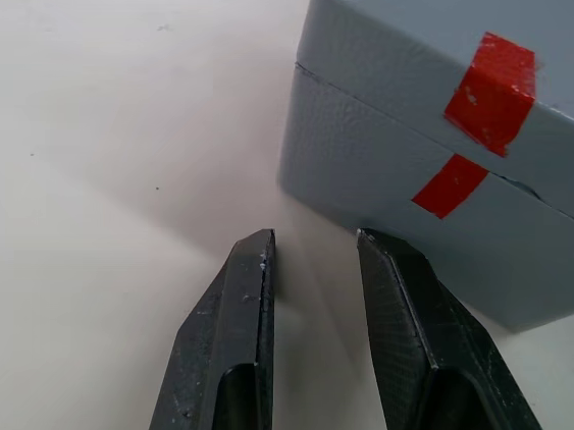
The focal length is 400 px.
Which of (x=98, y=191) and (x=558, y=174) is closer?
(x=558, y=174)

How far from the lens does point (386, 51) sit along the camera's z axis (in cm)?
6.3

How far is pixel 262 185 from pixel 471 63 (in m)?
0.065

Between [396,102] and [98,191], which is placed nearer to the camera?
[396,102]

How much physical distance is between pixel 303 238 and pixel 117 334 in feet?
0.164

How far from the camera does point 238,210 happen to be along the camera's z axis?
0.353ft

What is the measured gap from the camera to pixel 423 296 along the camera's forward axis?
69mm

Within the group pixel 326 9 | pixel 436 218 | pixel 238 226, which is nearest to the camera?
pixel 326 9

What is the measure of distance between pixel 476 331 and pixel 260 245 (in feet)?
0.136

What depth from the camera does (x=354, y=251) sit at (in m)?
0.106

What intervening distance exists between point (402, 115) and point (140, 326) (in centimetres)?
7.1

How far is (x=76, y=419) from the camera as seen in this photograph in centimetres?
8.0

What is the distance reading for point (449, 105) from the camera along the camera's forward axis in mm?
64

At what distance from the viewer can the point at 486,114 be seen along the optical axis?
0.063 metres

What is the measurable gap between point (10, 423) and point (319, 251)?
0.250 ft

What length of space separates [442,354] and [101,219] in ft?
0.278

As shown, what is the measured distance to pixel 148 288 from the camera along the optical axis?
9.4cm

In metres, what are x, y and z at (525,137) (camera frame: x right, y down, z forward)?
(0.037, -0.012, 0.062)

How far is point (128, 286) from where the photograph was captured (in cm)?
9.4

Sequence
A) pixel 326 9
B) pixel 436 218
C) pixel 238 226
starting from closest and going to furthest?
1. pixel 326 9
2. pixel 436 218
3. pixel 238 226

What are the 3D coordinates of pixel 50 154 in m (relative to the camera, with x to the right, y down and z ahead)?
(-0.066, -0.017, 0.110)

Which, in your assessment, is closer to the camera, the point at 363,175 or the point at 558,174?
the point at 558,174

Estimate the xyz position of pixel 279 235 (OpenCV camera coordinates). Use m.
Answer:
(-0.002, 0.005, 0.106)
